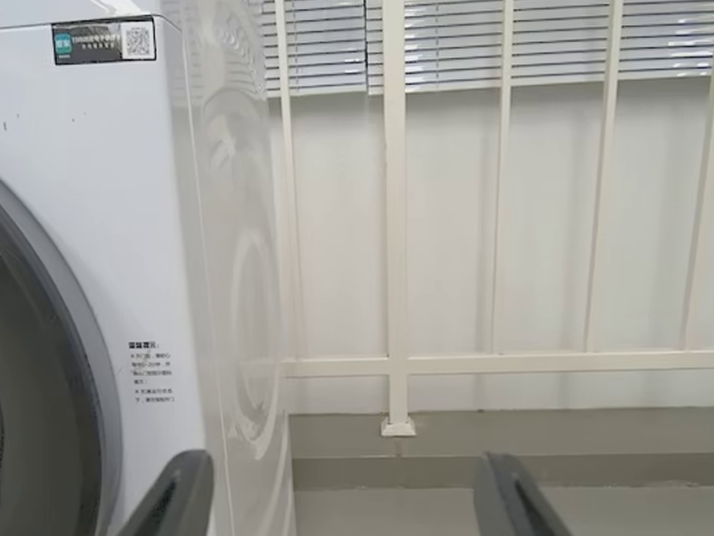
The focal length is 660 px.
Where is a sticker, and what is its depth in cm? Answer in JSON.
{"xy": [99, 42], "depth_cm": 42.5}
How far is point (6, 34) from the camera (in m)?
0.43
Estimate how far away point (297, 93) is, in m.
1.24
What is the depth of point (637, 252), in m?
1.32
